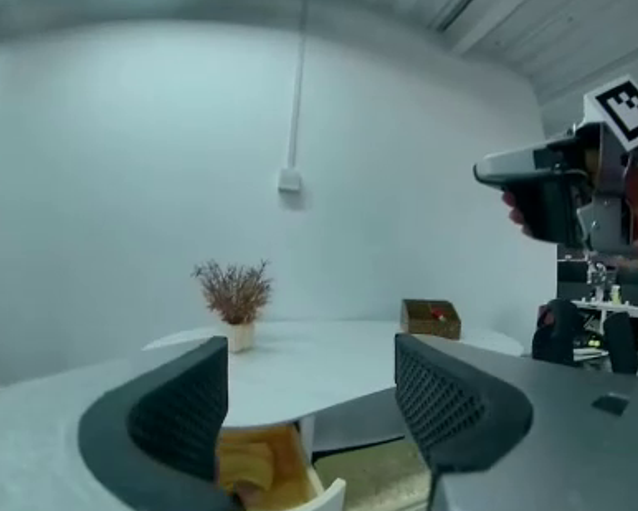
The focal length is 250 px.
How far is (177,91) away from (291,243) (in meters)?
0.892

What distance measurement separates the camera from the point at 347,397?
506 millimetres

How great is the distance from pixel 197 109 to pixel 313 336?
3.521 ft

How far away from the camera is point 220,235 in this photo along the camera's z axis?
0.974 metres

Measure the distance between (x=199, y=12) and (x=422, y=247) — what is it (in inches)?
69.06

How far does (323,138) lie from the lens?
105.8cm

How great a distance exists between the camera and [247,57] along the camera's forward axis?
0.961m

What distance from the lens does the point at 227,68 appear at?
3.093ft

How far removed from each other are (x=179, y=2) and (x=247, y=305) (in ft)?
5.447

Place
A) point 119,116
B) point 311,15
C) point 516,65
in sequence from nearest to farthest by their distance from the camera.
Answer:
point 119,116
point 311,15
point 516,65

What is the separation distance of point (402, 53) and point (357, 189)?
0.959 m

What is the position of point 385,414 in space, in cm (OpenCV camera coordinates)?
(35.0, 84.6, 121.9)

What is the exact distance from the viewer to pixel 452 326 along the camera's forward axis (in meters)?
0.840

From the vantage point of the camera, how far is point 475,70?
4.292 ft

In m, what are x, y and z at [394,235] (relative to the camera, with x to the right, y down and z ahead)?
(0.355, -0.089, 1.148)

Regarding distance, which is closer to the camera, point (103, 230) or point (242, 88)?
point (103, 230)

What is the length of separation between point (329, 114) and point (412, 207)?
608 mm

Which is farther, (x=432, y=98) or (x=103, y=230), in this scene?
(x=432, y=98)

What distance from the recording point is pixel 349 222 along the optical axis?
1096mm

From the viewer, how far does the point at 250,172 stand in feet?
3.252

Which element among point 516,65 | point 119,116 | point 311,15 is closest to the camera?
point 119,116

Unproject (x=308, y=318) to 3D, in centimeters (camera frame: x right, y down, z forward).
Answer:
(-4.5, 27.1, 106.9)

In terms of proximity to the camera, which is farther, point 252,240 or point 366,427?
point 366,427
